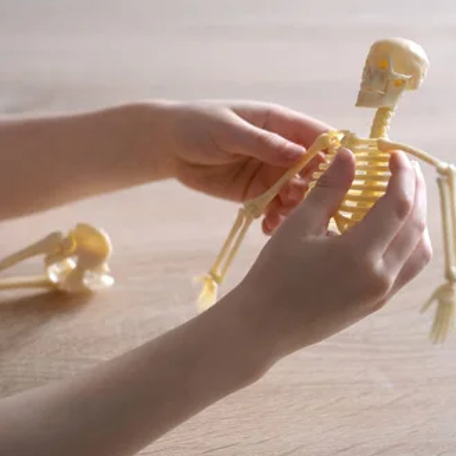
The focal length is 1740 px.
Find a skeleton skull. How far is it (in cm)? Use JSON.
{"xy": [391, 72], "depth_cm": 96.1}
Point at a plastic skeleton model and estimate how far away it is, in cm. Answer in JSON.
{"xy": [370, 175], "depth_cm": 95.1}
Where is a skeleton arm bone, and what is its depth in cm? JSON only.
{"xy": [448, 233], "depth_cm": 94.5}
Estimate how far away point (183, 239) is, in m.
1.21
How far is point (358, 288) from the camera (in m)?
0.90
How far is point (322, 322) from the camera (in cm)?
90.7
